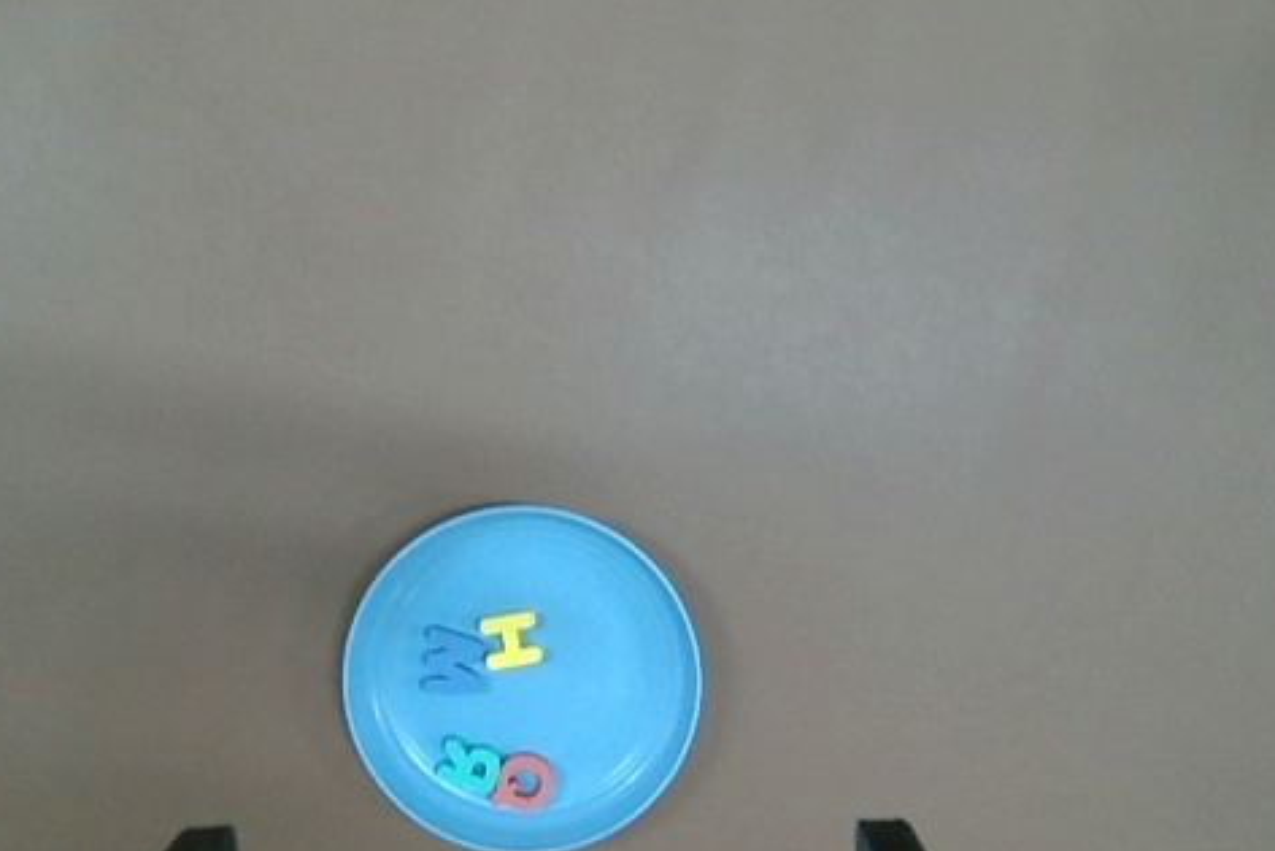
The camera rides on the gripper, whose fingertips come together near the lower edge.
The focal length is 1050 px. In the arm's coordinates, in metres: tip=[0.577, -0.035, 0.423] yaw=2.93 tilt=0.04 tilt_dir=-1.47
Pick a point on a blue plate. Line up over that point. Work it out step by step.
Blue plate: pixel (519, 660)
Where the gripper would land: (602, 502)
Error right in the picture ≈ -0.047 m
Error up in the picture ≈ -0.088 m
Picture right, in the arm's axes = (cos(yaw), sin(yaw)) = (cos(2.93), sin(2.93)) = (-0.978, 0.210)
Picture up, in the arm's axes = (-sin(yaw), cos(yaw)) = (-0.210, -0.978)
Move = error right × picture right + error up × picture up = -0.047 × (-0.978, 0.210) + (-0.088) × (-0.210, -0.978) = (0.064, 0.076) m
New position = tip + move = (0.577, -0.035) + (0.064, 0.076) = (0.641, 0.041) m
Length of the move = √(0.064² + 0.076²) = 0.099 m
Lined up already (within 0.02 m)? 0.099 ≥ 0.02, so no
